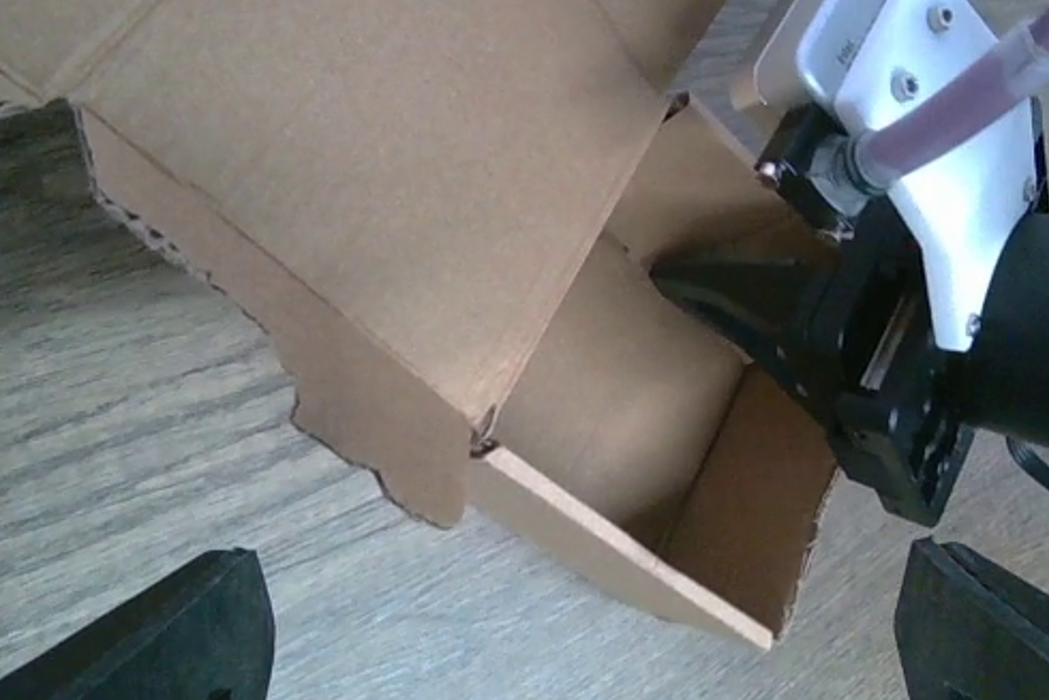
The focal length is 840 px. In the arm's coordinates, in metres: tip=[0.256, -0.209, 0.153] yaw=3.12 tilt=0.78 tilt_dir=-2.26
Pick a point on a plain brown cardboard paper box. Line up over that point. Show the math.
Plain brown cardboard paper box: pixel (369, 20)
Going straight down, the gripper lands at: (291, 498)
Offset right in the picture ~ -0.008 m, after correcting for the viewing angle (in raw pixels, the point is right of the landing spot)
Offset up in the picture ~ 0.096 m
Picture right, in the arm's axes = (cos(yaw), sin(yaw)) = (cos(3.12), sin(3.12)) = (-1.000, 0.022)
Picture up, in the arm's axes = (-sin(yaw), cos(yaw)) = (-0.022, -1.000)
Move = offset right * picture right + offset up * picture up = -0.008 * (-1.000, 0.022) + 0.096 * (-0.022, -1.000) = (0.006, -0.096) m
Goal = tip + move = (0.256, -0.209) + (0.006, -0.096) = (0.262, -0.305) m
Distance to move = sqrt(0.006**2 + (-0.096)**2) = 0.096 m
Lined up to begin with (within 0.02 m)? 0.096 >= 0.02, so no
